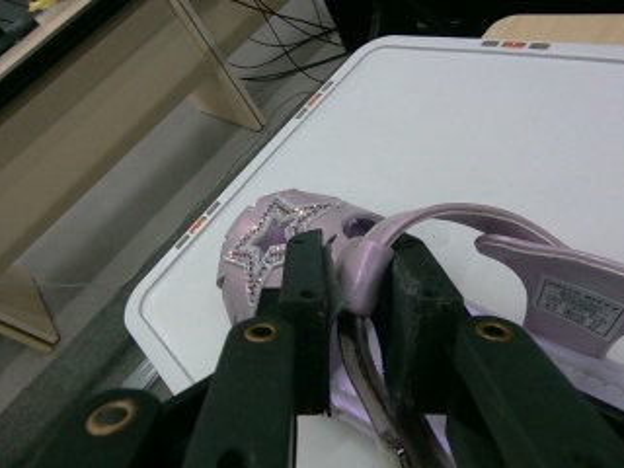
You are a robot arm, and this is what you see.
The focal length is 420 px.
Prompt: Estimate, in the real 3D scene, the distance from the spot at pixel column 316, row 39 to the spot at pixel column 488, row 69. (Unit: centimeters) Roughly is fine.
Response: 198 centimetres.

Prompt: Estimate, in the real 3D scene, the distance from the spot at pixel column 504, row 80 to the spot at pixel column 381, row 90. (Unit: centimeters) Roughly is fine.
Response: 7 centimetres.

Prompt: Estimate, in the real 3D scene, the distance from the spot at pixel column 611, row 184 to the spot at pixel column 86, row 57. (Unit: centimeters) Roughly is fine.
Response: 150 centimetres.

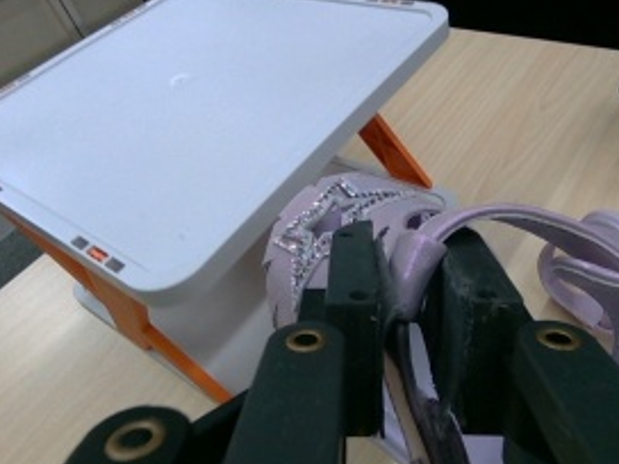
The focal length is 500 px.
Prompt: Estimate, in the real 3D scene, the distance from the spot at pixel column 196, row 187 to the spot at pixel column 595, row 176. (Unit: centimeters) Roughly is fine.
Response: 34 centimetres.

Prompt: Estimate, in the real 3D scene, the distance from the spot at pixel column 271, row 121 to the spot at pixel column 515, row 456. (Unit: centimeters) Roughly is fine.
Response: 21 centimetres.

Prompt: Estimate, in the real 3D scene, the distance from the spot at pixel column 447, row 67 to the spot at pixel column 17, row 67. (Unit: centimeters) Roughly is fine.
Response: 148 centimetres.

